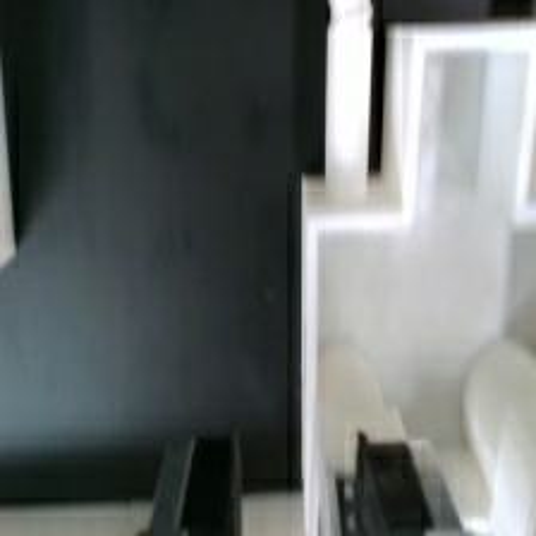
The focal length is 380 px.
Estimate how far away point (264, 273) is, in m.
0.159
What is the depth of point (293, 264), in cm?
15.8
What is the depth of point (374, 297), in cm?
15.8
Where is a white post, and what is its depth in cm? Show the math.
Position in the image: (350, 32)
Edge pixels: (325, 100), (369, 102)
Apparent size = √((369 - 325)² + (102 - 100)²) = 44 px
True size ≈ 1.5 cm
Distance = focal length · true size / apparent size = 380 · 1.5 / 44 = 13.0 cm
